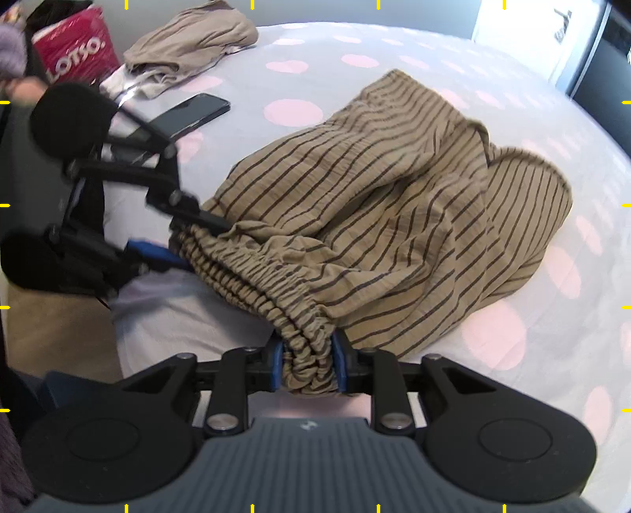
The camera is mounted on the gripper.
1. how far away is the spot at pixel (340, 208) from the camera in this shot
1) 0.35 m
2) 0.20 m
2)
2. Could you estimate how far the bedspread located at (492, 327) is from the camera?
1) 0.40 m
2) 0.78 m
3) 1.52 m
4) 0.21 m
4)
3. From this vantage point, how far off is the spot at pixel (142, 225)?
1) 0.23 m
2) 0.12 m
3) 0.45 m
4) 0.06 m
1)
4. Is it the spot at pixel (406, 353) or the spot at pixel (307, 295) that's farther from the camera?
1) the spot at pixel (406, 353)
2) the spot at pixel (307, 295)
1)
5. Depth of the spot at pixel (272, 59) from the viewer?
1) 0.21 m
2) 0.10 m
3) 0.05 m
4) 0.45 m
4)
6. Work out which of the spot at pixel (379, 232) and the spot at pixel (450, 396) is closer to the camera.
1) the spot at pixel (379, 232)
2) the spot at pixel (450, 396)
2)
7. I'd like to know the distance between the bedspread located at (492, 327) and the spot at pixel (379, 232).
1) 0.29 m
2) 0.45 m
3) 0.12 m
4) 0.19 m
3)
